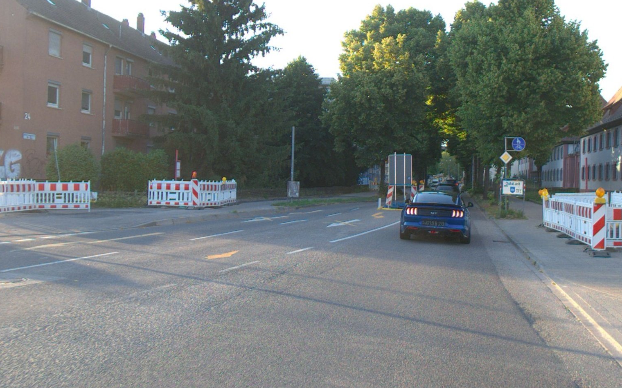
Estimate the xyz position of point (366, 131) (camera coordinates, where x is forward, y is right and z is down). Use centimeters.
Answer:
(5310, 450, -483)

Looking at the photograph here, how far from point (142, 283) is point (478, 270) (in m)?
5.99

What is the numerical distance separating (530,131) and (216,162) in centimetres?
2008

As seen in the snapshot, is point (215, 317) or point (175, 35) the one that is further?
point (175, 35)

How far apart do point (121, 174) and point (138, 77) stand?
1206 centimetres

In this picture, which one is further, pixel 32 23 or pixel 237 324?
pixel 32 23

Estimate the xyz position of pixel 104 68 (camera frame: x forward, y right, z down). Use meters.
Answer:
(42.85, -13.21, -7.72)

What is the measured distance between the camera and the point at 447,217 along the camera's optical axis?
1688 centimetres

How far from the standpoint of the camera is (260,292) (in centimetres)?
893

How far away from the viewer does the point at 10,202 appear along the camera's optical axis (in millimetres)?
22202

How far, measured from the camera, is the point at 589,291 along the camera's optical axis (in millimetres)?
10089

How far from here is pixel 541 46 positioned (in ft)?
93.2

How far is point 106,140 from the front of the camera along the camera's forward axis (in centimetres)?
4335

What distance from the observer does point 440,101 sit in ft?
208

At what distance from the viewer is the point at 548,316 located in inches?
320

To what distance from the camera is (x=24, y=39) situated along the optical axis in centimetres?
3507

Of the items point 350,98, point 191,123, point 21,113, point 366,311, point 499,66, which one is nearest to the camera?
point 366,311

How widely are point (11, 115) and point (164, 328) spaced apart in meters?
32.4

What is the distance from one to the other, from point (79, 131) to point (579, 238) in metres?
31.5

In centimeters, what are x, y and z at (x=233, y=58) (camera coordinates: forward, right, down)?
(4340, -511, -849)

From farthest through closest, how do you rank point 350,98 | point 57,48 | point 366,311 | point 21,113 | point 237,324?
1. point 350,98
2. point 57,48
3. point 21,113
4. point 366,311
5. point 237,324

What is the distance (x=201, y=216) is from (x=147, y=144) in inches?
1104

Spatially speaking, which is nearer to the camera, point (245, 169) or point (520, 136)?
point (520, 136)
